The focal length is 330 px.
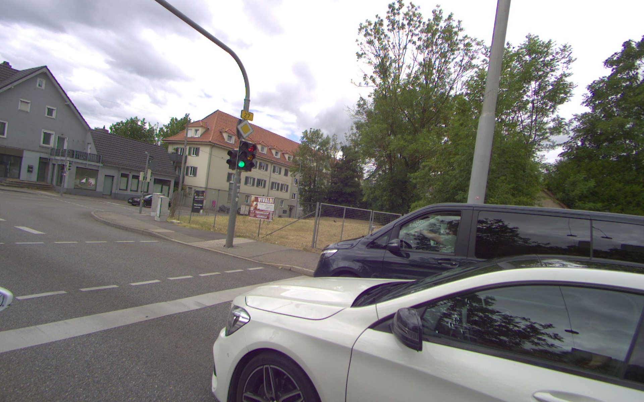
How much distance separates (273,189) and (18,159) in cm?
3498

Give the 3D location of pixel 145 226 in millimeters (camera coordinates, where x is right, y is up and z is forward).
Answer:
(-6818, -617, 12648)

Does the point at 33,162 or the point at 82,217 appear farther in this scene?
the point at 33,162

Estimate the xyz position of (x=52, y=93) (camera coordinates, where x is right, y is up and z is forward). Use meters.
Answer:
(-28.24, 11.70, 34.47)

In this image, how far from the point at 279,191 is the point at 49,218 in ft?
162

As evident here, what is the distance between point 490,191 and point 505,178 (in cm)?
58

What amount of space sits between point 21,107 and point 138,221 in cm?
2986

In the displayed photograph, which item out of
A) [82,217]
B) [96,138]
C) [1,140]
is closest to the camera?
[82,217]

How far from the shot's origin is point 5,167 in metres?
32.1

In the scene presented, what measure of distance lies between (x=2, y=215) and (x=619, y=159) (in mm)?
32229

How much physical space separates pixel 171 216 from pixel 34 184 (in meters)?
24.8

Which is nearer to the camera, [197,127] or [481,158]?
[481,158]

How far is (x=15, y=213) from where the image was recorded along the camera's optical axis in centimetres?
1291

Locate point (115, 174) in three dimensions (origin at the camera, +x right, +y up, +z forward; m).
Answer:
(-23.13, 3.80, 36.77)

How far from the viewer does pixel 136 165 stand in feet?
128

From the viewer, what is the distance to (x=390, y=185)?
26.4 m

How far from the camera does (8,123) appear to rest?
31.8 meters

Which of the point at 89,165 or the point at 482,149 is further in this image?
the point at 89,165

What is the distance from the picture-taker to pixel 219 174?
4922 cm

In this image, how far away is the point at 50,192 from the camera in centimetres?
3231

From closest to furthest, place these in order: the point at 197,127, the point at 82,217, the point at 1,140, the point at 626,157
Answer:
the point at 82,217 < the point at 626,157 < the point at 1,140 < the point at 197,127

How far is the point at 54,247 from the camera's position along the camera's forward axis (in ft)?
24.5

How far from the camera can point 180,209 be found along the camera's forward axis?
16.8m
